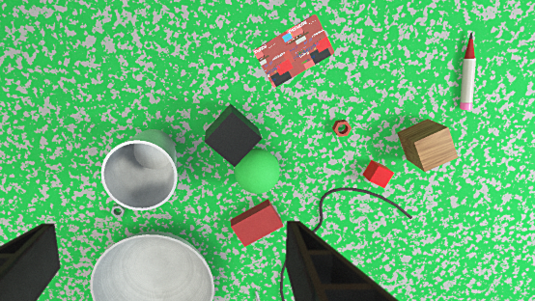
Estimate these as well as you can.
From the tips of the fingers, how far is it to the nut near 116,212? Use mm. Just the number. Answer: 410
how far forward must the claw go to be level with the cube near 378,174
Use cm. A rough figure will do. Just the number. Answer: 33
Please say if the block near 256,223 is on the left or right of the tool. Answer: right
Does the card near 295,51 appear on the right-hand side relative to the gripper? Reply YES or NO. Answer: YES.
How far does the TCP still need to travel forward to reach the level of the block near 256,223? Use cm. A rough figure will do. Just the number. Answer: 34
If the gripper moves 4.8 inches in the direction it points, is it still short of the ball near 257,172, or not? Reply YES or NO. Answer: YES.
